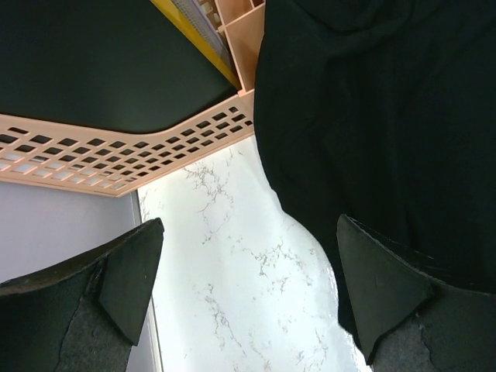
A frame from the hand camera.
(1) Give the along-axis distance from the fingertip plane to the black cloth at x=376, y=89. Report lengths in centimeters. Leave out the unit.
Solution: 20.0
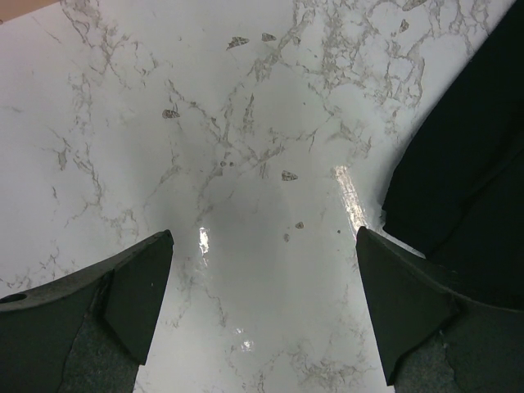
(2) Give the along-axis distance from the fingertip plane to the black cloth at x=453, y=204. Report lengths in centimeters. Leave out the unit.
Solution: 5.5
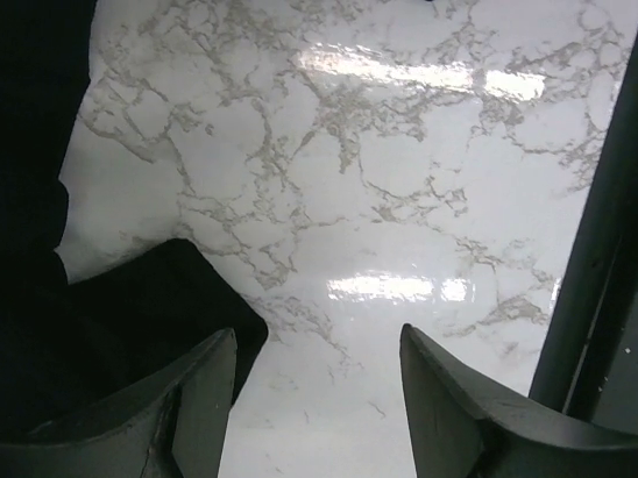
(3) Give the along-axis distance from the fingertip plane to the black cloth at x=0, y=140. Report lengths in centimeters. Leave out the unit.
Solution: 6.3
